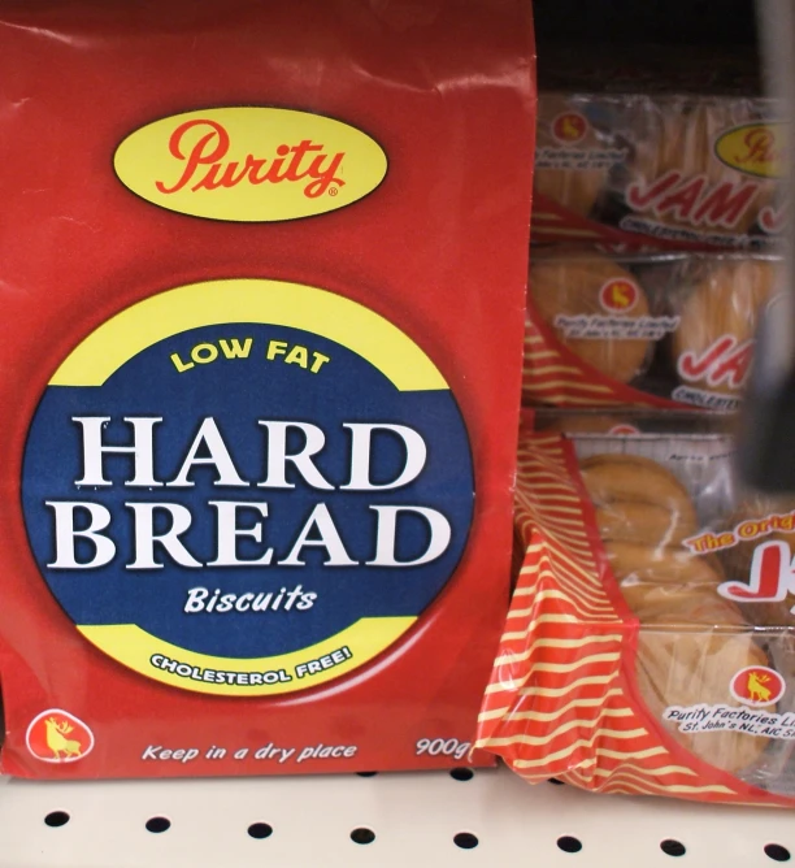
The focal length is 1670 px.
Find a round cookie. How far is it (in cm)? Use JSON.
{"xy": [721, 319], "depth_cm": 57.8}
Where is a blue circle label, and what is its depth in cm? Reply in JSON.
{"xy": [248, 487], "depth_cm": 51.5}
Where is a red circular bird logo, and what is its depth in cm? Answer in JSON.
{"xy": [59, 737], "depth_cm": 53.2}
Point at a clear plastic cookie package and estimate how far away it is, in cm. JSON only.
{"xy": [642, 328], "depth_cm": 58.4}
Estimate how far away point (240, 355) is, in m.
0.500
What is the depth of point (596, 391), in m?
0.594
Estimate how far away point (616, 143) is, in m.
0.573
